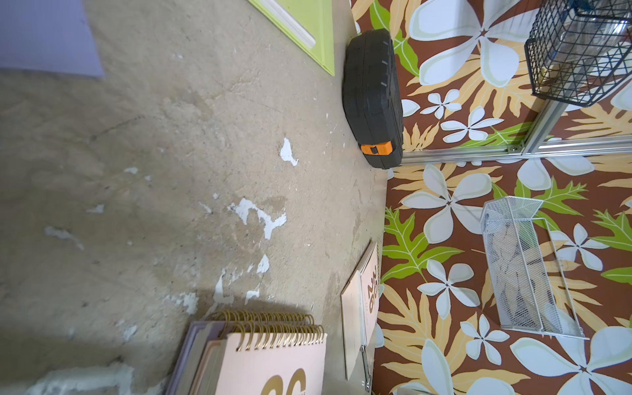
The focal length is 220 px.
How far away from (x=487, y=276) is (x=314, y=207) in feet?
1.939

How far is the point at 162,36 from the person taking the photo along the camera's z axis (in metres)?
0.110

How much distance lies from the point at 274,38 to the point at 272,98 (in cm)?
5.0

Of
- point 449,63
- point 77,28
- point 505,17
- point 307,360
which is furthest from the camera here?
point 449,63

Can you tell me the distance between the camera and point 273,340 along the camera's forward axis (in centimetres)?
14.7

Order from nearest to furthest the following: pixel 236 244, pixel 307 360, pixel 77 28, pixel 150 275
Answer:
pixel 77 28 → pixel 150 275 → pixel 236 244 → pixel 307 360

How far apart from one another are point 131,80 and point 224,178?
6.4 centimetres

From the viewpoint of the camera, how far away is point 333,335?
320 mm

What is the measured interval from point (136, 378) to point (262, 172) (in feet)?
0.429

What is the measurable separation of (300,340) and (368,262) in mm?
297

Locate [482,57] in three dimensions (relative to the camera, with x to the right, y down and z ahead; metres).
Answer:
(0.344, -0.271, 0.454)

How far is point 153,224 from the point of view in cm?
10.8

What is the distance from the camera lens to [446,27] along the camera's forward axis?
0.420 metres

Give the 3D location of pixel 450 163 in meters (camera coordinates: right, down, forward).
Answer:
(0.454, -0.108, 0.745)

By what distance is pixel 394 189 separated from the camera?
790 mm

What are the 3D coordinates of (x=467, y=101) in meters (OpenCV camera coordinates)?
(0.384, -0.227, 0.556)

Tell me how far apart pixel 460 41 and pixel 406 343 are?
0.685 meters

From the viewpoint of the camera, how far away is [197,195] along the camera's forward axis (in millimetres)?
128

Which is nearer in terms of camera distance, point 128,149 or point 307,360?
point 128,149

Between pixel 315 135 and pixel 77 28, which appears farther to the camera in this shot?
pixel 315 135

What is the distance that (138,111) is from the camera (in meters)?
0.101

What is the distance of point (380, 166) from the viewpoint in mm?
489

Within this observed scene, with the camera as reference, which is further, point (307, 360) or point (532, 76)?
point (532, 76)
